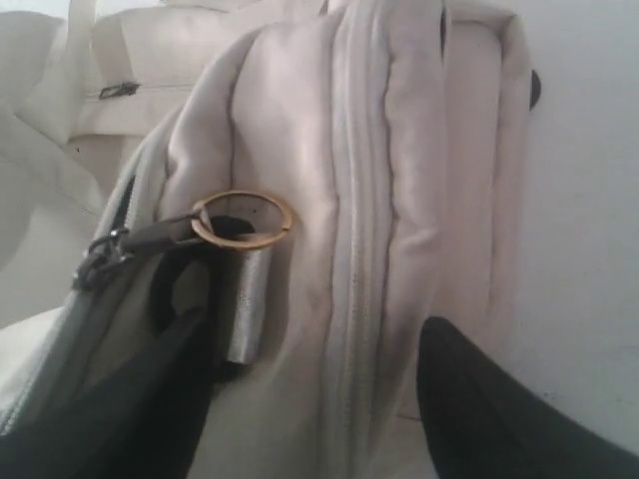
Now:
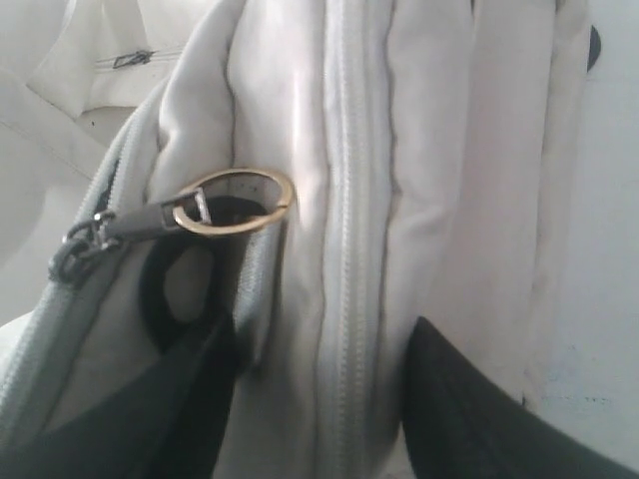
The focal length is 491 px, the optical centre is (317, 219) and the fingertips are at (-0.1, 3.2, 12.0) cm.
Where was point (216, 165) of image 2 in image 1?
[214, 189]
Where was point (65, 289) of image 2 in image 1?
[86, 298]
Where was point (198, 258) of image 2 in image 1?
[199, 272]
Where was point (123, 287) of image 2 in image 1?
[136, 296]
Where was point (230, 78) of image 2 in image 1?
[233, 115]
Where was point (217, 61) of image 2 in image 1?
[222, 101]
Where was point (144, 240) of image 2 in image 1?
[154, 254]
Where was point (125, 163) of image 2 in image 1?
[139, 186]
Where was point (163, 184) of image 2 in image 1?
[173, 205]
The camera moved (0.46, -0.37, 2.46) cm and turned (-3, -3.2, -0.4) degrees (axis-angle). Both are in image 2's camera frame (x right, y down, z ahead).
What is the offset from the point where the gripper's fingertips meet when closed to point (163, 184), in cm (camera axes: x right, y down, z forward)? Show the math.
Match in image 1: (173, 205)
Lens distortion: small
Corrected for the turn = (173, 205) rotated by (3, 3.2, 0.4) degrees = (202, 179)
Shift in x = 202 − 163 = 39 px
Pixels from centre = 202 − 317 = -115 px
Depth = (focal length × move right − pixels from centre × move ahead) ÷ shift = (491 × 0.46 − (-115) × 2.46) ÷ 39 = (225.86 − (-282.9)) ÷ 39 = 508.76 ÷ 39 = 13.0 cm
Right of the camera = (x − centre x) × depth ÷ focal length = (163 − 317) × 13.0 ÷ 491 = -4.1 cm
Down from the camera = (y − centre y) × depth ÷ focal length = (184 − 219) × 13.0 ÷ 491 = -0.9 cm
From the fingertips = (right, down, depth) − fingertips = (-4.1, -0.9, 13.0) − (-0.1, 3.2, 12.0) = (-4.0, -4.1, 1.0) cm
Between the fingers? no
